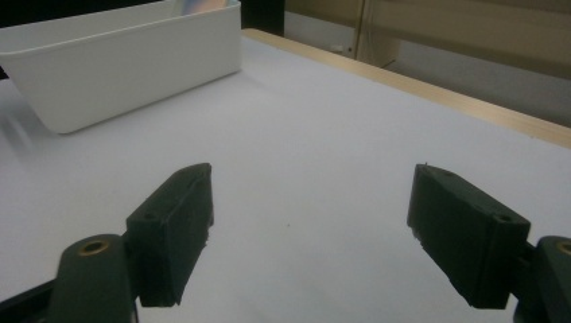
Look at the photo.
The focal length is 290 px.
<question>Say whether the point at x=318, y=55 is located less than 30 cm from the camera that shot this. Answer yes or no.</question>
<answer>No</answer>
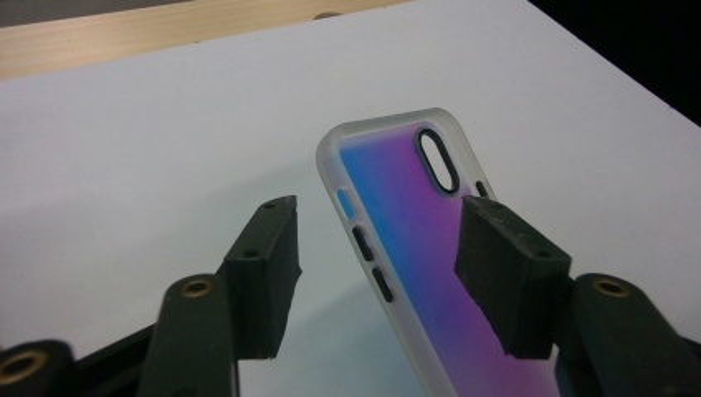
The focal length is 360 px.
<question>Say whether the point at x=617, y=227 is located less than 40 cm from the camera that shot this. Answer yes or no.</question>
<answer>Yes</answer>
